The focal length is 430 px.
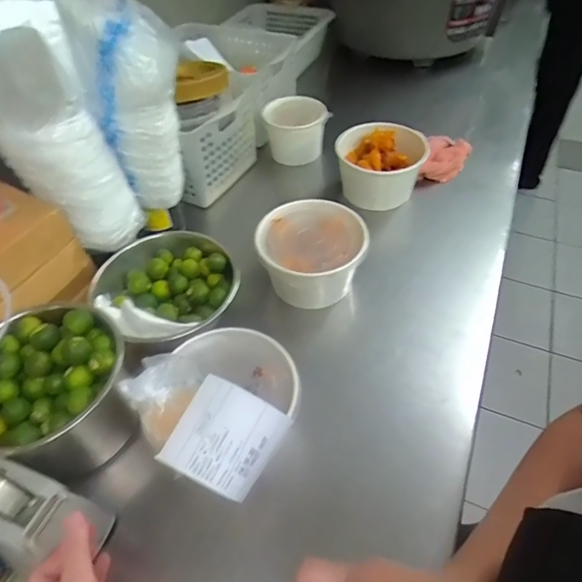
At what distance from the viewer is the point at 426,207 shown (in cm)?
70.5

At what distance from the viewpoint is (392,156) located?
64.6 cm

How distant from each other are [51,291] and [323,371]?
1.141 ft

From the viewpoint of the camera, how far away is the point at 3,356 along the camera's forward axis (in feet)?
1.36

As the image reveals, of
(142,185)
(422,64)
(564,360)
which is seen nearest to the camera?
(142,185)

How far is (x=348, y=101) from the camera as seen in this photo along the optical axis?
123.7cm

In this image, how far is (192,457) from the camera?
1.093 ft

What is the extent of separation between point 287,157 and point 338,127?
635 mm

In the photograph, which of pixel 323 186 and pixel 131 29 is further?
pixel 323 186

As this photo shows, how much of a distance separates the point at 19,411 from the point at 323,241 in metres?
0.36

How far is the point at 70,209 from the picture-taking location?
472mm

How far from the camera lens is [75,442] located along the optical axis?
42.0cm

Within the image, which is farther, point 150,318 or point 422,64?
point 422,64

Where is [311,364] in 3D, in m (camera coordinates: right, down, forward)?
(0.028, 0.099, 0.572)

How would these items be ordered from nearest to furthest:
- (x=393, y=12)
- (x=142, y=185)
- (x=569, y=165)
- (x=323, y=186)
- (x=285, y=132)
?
(x=142, y=185) → (x=285, y=132) → (x=323, y=186) → (x=393, y=12) → (x=569, y=165)

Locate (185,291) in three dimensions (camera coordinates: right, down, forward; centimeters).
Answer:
(-12.8, 0.0, 51.7)

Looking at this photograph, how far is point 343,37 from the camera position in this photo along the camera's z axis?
1067mm

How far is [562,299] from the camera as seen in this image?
1.66m

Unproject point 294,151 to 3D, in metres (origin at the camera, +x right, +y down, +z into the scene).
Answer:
(0.007, -0.243, 0.741)

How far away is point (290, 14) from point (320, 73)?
0.17 meters

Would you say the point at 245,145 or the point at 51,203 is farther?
the point at 245,145

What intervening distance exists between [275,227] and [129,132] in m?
0.20

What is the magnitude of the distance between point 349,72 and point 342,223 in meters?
0.80
